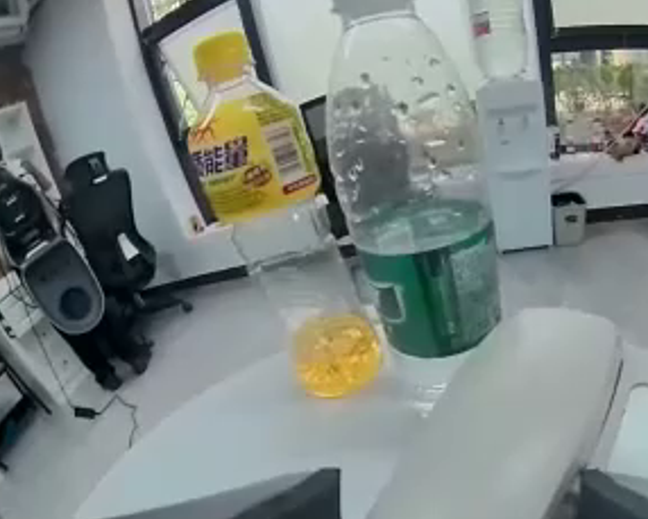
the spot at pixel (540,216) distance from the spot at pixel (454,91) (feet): 6
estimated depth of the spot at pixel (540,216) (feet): 5
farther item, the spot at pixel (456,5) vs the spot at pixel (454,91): spot at pixel (456,5)
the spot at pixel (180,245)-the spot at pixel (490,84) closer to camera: spot at pixel (490,84)
